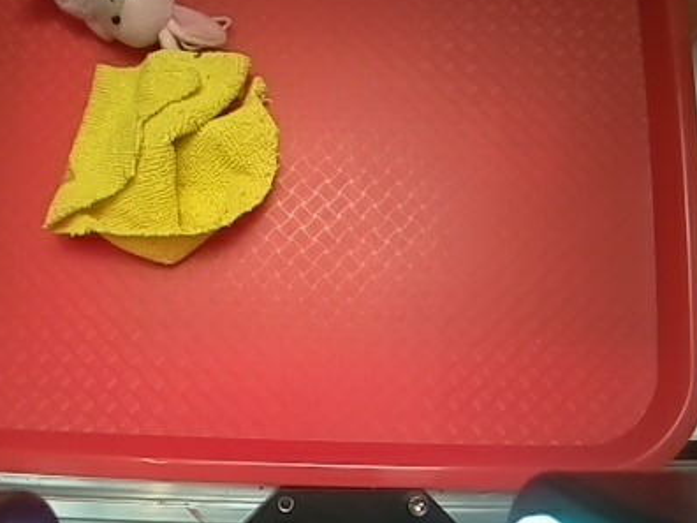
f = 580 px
The actual distance between the yellow cloth located at (168, 154) and the tray located at (435, 243) is close to 129 millimeters.
The camera depth at the yellow cloth located at (168, 154) is 256 millimeters.
Taking depth into account, the surface at (71, 36) and the surface at (134, 69) are 44 millimeters apart.
Of the surface at (407, 500) and the surface at (638, 386), nearest the camera position is the surface at (407, 500).
The distance from the camera to the tray located at (435, 243) is 281 millimeters.
Looking through the camera, the surface at (71, 36) is about 277 millimeters away.
Along the camera's viewing axis, the surface at (134, 69) is 267 millimeters out.
